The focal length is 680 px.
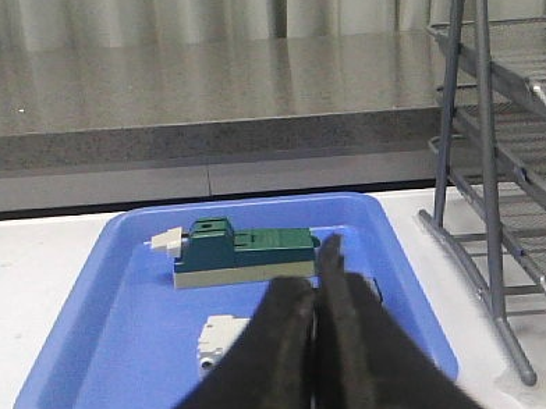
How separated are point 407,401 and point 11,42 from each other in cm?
141.8

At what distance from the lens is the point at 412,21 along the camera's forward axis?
4.303 feet

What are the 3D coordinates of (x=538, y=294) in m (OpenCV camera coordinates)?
(0.206, 0.070, 0.528)

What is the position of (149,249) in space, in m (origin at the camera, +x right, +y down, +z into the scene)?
(-0.116, 0.042, 0.657)

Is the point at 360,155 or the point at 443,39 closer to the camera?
the point at 443,39

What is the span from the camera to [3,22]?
1340mm

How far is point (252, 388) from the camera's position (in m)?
0.08

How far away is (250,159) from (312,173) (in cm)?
7.2

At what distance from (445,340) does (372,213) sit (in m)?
0.21

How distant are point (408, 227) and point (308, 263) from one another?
5.52 inches

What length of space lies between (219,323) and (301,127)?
32.7 cm

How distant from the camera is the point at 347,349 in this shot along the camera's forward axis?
9.1cm

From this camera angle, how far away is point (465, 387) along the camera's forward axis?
44.3cm

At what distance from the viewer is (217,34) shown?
4.419 feet

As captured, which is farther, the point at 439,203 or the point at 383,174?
the point at 383,174

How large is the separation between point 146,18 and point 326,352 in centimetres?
132.5

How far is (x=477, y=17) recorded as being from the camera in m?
0.45

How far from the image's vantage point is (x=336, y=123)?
0.73 metres

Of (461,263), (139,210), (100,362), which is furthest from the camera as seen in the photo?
(139,210)

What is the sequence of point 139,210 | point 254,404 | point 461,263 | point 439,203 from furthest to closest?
point 139,210 → point 439,203 → point 461,263 → point 254,404

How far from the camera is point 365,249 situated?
62.5cm

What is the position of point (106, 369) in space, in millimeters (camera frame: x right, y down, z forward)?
(-113, 112, 486)

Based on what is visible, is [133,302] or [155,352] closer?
[155,352]
